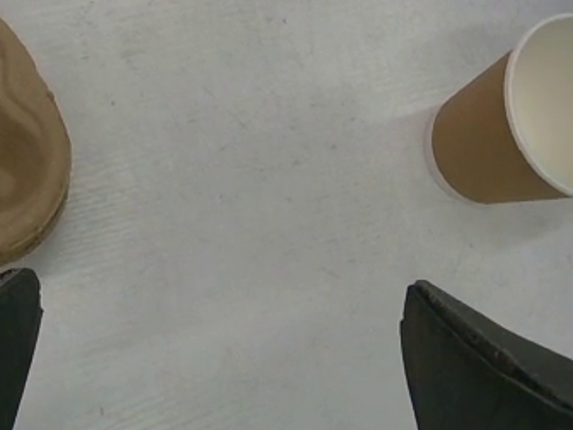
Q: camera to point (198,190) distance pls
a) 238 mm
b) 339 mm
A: b
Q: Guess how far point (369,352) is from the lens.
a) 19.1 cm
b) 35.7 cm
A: b
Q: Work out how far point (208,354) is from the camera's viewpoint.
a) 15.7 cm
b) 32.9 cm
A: b
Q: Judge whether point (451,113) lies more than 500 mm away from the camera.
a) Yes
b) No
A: b
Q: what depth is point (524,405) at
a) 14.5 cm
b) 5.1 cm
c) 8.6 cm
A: c
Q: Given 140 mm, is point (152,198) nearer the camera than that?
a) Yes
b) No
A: b
